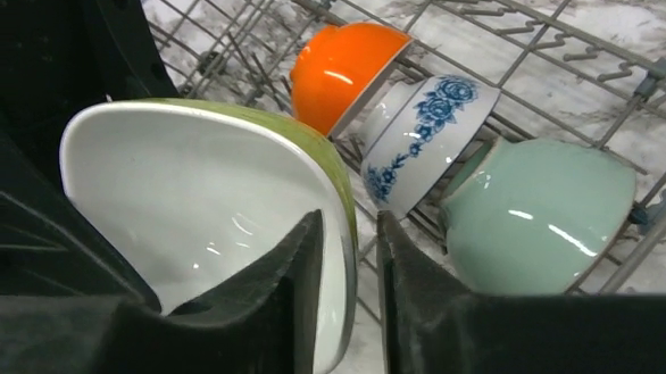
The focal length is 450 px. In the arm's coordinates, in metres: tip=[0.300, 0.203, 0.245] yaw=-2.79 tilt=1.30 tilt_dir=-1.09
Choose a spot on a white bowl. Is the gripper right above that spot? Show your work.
White bowl: at (421, 126)
Going straight down, the gripper lands at: (492, 292)
Error right in the picture ≈ -0.004 m
Error up in the picture ≈ 0.079 m
Picture right, in the arm's axes = (cos(yaw), sin(yaw)) = (cos(-2.79), sin(-2.79)) = (-0.939, -0.344)
Picture up, in the arm's axes = (-sin(yaw), cos(yaw)) = (0.344, -0.939)
Move = error right × picture right + error up × picture up = -0.004 × (-0.939, -0.344) + 0.079 × (0.344, -0.939) = (0.031, -0.073) m
Target = tip + move = (0.300, 0.203) + (0.031, -0.073) = (0.331, 0.130) m
Length of the move = √(0.031² + (-0.073)²) = 0.079 m
Lined up (within 0.02 m)? 0.079 ≥ 0.02, so no
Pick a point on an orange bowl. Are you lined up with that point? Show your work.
Orange bowl: at (342, 66)
Going straight down, the gripper lands at: (492, 292)
Error right in the picture ≈ -0.058 m
Error up in the picture ≈ 0.141 m
Picture right, in the arm's axes = (cos(yaw), sin(yaw)) = (cos(-2.79), sin(-2.79)) = (-0.939, -0.344)
Picture up, in the arm's axes = (-sin(yaw), cos(yaw)) = (0.344, -0.939)
Move = error right × picture right + error up × picture up = -0.058 × (-0.939, -0.344) + 0.141 × (0.344, -0.939) = (0.103, -0.112) m
Target = tip + move = (0.300, 0.203) + (0.103, -0.112) = (0.403, 0.091) m
Length of the move = √(0.103² + (-0.112)²) = 0.152 m
Lined up (within 0.02 m)? 0.152 ≥ 0.02, so no
